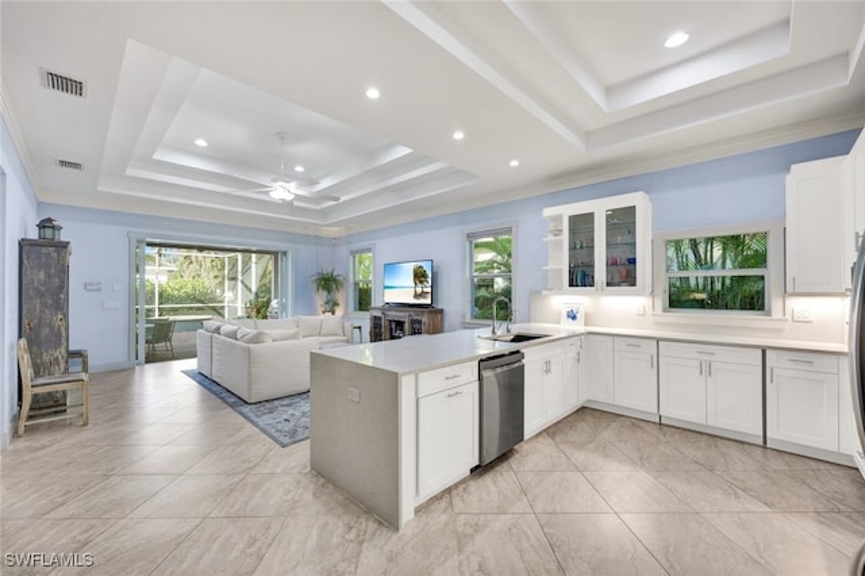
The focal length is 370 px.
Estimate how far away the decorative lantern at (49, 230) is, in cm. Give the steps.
Edges: (37, 228), (62, 228)
Physical size ≈ 28.9 cm
Size in the image = 62 - 37 = 25 px
Distance = focal length × physical size / size in the image = 370 × 28.9 / 25 = 427.7 cm
